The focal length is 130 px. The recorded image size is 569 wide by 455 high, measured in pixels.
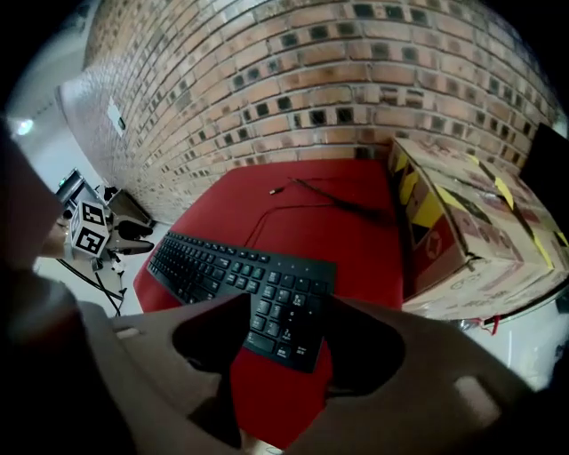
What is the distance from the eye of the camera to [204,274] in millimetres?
195

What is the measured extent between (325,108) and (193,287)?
52.2cm

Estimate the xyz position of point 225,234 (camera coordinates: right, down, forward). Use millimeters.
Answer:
(-129, 11, 275)

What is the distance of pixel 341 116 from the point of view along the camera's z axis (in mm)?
299

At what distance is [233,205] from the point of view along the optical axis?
0.34 metres

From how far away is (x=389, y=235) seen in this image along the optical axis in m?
0.18

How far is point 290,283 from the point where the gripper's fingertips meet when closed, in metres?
0.05

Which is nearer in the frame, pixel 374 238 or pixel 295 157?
pixel 374 238

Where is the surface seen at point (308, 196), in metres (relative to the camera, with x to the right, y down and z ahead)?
(0.050, -0.071, 0.290)

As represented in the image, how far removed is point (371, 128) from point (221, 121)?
51.7 centimetres

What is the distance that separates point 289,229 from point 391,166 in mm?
334

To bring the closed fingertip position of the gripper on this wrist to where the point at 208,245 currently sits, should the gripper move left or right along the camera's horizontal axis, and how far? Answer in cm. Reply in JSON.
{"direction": "left", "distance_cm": 13.6}

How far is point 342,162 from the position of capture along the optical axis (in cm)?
37.0

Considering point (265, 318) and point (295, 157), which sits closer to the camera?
point (265, 318)

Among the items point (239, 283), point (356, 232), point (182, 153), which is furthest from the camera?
point (182, 153)

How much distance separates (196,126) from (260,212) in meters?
0.55

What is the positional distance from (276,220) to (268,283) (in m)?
0.13

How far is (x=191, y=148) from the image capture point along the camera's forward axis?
0.55 meters

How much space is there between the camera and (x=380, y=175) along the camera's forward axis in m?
0.29

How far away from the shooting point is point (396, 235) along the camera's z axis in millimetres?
177

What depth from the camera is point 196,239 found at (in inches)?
10.00

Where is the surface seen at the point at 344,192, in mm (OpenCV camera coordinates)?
(128, -79, 272)

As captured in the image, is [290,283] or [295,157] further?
[295,157]

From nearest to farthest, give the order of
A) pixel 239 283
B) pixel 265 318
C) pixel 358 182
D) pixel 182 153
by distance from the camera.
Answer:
pixel 265 318
pixel 239 283
pixel 358 182
pixel 182 153

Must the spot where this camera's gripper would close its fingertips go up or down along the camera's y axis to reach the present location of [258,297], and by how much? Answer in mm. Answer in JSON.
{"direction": "down", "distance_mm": 31}

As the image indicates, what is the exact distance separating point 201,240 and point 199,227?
101mm

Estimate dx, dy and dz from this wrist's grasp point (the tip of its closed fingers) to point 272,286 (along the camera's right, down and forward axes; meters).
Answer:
(-0.009, 0.018, 0.050)
